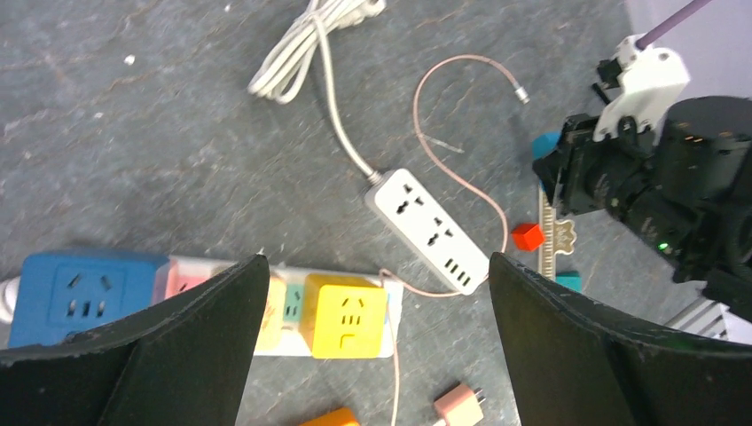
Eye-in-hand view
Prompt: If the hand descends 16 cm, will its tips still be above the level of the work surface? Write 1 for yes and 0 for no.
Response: 1

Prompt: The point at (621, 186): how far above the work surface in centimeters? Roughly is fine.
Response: 16 cm

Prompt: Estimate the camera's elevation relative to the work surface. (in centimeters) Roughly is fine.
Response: 39 cm

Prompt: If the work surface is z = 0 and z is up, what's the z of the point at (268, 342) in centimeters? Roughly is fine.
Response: 9 cm

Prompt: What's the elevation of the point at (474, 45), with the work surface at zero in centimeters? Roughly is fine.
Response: 0 cm

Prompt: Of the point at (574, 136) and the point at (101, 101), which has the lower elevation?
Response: the point at (101, 101)

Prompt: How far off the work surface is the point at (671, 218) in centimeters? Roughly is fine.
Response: 21 cm

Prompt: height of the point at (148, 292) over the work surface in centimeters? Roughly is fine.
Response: 15 cm

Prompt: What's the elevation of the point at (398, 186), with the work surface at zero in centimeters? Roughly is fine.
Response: 3 cm

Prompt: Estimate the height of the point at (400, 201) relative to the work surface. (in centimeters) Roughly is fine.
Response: 3 cm

